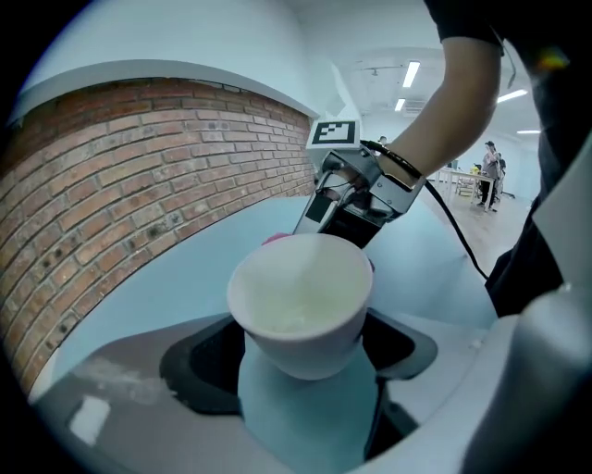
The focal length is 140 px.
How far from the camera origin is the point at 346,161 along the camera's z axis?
5.34 inches

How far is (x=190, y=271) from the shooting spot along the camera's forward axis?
26.2 cm

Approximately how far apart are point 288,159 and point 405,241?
0.991 m

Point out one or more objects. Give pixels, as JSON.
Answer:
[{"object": "mug", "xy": [298, 305]}]

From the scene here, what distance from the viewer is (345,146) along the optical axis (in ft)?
0.438

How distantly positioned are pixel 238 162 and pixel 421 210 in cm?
78.9

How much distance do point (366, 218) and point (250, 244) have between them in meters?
0.257

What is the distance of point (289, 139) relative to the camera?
944 mm

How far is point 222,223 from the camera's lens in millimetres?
534

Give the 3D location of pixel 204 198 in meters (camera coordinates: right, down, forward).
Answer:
(-0.393, -0.173, 0.512)

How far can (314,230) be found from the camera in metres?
0.149

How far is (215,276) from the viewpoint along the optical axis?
0.773 feet

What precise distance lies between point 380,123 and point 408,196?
3.596 metres

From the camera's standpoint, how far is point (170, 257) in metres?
0.343

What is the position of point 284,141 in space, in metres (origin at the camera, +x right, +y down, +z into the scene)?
(-0.099, -0.719, 0.893)

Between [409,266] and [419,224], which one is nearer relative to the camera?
[409,266]

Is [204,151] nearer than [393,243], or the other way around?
[393,243]

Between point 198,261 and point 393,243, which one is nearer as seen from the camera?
point 393,243
